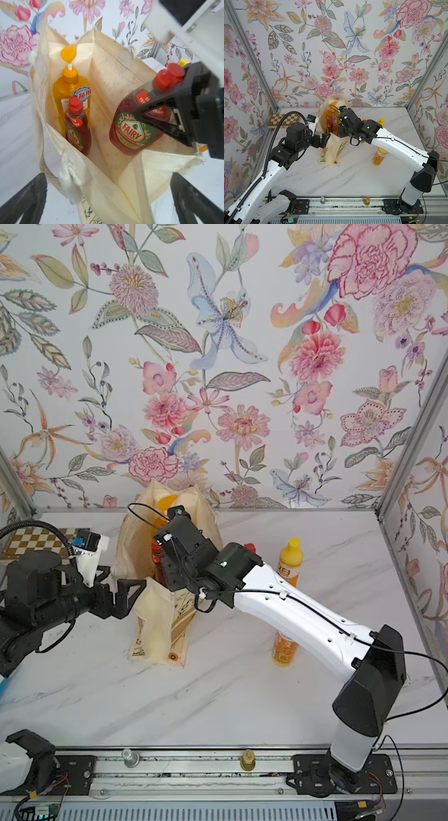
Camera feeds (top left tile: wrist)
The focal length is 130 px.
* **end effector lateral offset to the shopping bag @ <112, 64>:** right: 0.3 inches
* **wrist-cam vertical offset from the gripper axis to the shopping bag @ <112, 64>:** up: 1.8 inches
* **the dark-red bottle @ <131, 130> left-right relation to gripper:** right
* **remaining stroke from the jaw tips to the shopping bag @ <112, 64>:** 9.1 inches
